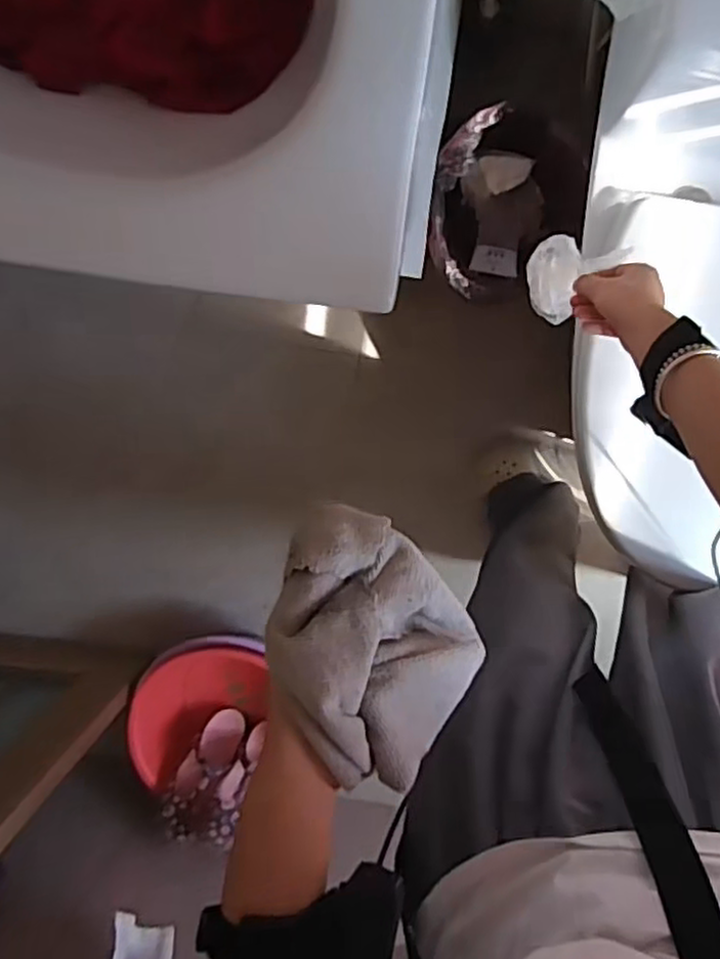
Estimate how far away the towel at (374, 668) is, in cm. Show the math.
Endpoints: (346, 505), (346, 791)
Actual size ≈ 17.3 cm
Size in the image = 791 - 505 = 286 px
Focal length ≈ 720 px
Distance from the camera = focal length * actual size / size in the image = 720 * 17.3 / 286 = 43.6 cm
